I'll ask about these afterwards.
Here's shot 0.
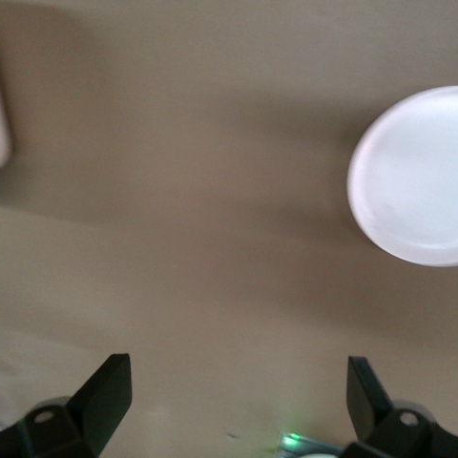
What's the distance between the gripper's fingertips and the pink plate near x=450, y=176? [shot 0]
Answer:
31.2 cm
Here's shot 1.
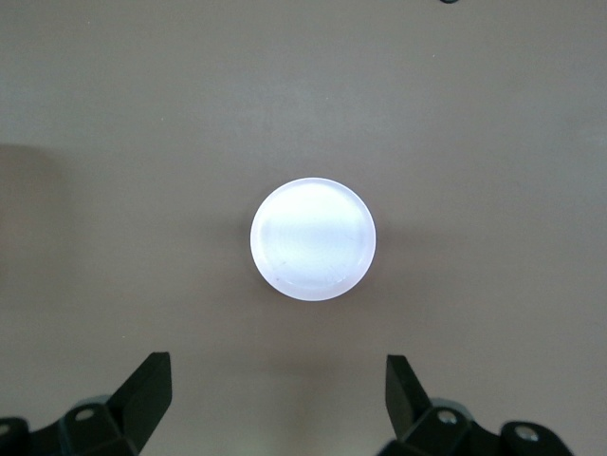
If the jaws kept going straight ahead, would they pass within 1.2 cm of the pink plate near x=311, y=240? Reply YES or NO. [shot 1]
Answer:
NO
